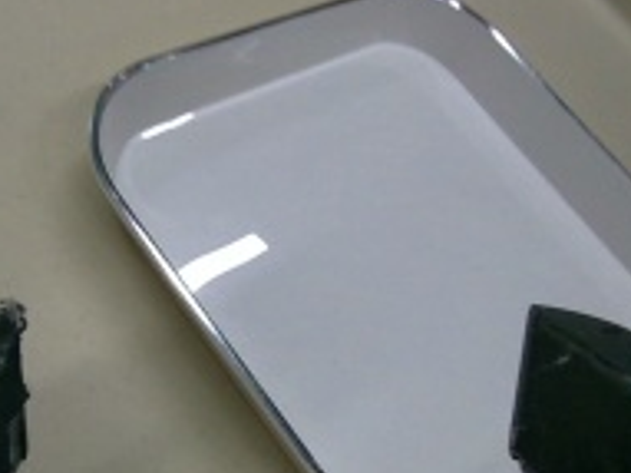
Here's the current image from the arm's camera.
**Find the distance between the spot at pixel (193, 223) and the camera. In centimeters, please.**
18.6 cm

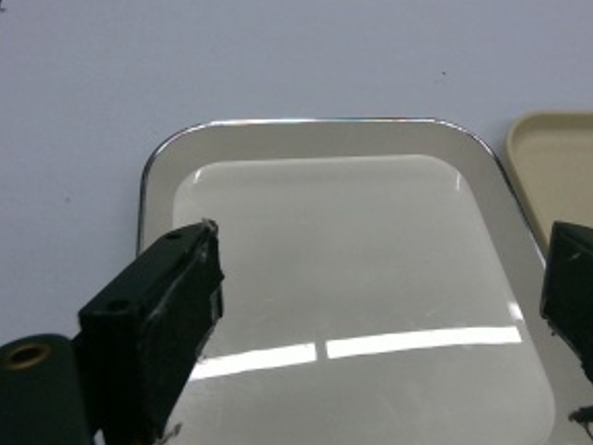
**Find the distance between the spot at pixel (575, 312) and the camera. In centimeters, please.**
8.2 cm

